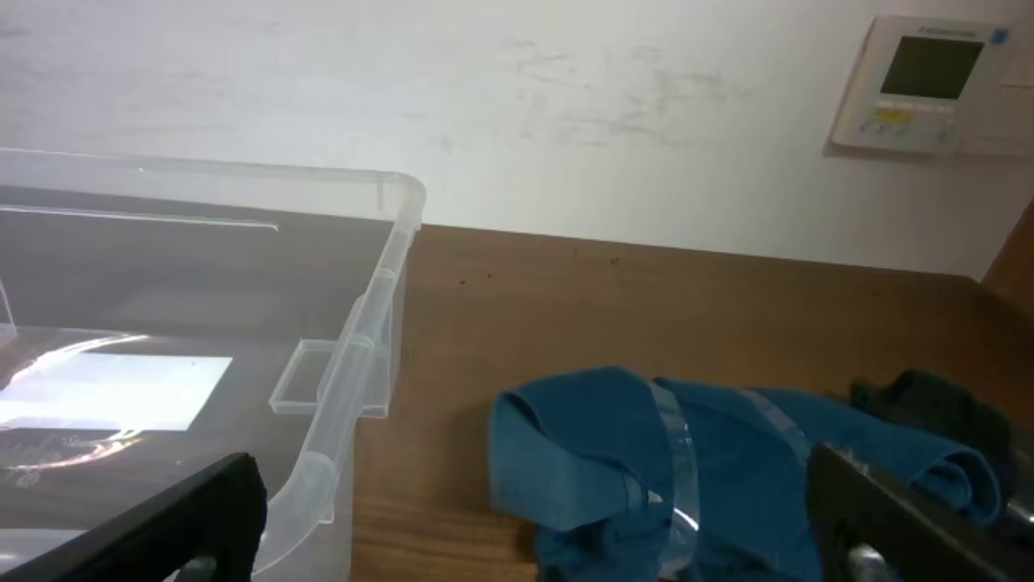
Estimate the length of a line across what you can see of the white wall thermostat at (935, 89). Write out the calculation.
True size ≈ 12.9 cm
Opposite edges: (858, 65), (980, 103)
Apparent size = √((980 − 858)² + (103 − 65)²) = 128 px
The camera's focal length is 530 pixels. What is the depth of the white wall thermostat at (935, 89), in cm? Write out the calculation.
Depth = focal length × true size ÷ apparent size = 530 × 12.9 ÷ 128 = 53.4 cm
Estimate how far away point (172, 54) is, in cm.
55.1
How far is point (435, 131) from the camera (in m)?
0.579
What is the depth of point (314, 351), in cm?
38.8
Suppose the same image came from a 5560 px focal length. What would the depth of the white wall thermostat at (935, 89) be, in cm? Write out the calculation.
Depth = focal length × true size ÷ apparent size = 5560 × 12.9 ÷ 128 = 560.3 cm
